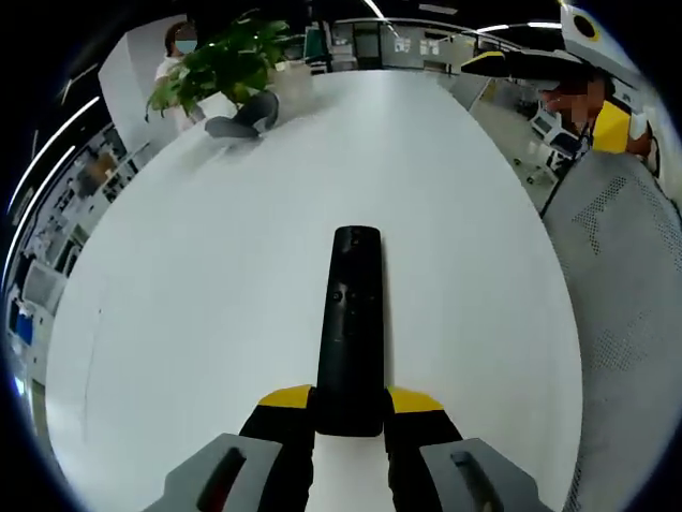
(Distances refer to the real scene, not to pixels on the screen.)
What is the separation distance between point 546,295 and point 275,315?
234 mm

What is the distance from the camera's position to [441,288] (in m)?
0.159

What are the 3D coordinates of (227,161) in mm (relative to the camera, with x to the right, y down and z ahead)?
(-210, -178, 358)

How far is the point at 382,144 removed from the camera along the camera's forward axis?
307mm

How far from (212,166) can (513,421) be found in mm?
534

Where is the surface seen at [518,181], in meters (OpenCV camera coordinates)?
(0.243, -0.110, 0.232)

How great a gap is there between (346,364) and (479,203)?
0.214 metres

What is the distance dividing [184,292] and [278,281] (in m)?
0.109

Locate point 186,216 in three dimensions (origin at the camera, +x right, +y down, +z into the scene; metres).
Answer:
(-0.227, -0.062, 0.273)

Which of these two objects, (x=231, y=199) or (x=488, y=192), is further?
(x=231, y=199)

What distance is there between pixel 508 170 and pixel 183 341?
449 millimetres

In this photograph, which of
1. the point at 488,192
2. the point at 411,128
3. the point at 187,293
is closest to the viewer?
the point at 187,293

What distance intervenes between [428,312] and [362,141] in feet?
0.915

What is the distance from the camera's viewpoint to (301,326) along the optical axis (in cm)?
15.6

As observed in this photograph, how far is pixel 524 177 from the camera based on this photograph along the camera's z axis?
4.431ft

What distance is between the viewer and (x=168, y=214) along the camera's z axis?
292 mm

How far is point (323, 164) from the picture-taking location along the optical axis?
285mm

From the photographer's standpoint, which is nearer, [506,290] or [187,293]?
[506,290]

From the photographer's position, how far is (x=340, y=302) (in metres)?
0.133

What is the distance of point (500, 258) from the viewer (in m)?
0.167

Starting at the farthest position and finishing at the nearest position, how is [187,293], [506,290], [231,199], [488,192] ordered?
1. [231,199]
2. [488,192]
3. [187,293]
4. [506,290]

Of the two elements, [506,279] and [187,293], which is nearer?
[506,279]

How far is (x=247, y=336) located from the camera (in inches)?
6.14
